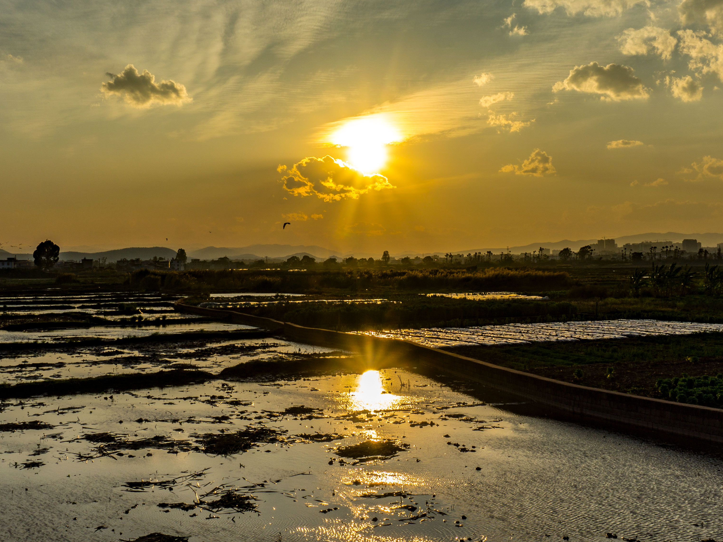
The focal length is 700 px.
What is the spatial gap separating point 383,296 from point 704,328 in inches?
1411

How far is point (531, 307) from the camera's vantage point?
2164 inches

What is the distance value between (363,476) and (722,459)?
858cm

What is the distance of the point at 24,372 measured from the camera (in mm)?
29920

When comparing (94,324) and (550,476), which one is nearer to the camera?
(550,476)

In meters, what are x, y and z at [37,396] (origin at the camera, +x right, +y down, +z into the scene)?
(-11.65, 4.48, 25.30)

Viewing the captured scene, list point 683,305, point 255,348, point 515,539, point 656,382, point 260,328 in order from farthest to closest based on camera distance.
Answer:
point 683,305
point 260,328
point 255,348
point 656,382
point 515,539

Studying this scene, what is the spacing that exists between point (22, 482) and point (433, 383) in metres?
16.2

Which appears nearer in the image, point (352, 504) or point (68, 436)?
point (352, 504)

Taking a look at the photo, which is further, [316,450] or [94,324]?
[94,324]

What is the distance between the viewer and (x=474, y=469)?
15.9m

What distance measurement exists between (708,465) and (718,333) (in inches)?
974

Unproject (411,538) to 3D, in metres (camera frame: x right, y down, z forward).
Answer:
(0.82, 4.40, 11.87)

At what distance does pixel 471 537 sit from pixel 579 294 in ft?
215

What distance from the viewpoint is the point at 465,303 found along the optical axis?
58.0 metres

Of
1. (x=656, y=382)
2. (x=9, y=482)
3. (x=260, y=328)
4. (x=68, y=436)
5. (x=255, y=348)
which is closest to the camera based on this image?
(x=9, y=482)

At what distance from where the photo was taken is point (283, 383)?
27924 mm

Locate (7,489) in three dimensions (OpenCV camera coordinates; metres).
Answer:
(-7.24, 4.45, 14.57)

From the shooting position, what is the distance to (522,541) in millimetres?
11832

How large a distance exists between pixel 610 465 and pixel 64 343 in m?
32.5

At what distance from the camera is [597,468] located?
16219 mm

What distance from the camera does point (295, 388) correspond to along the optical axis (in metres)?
26.9

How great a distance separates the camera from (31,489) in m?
14.6
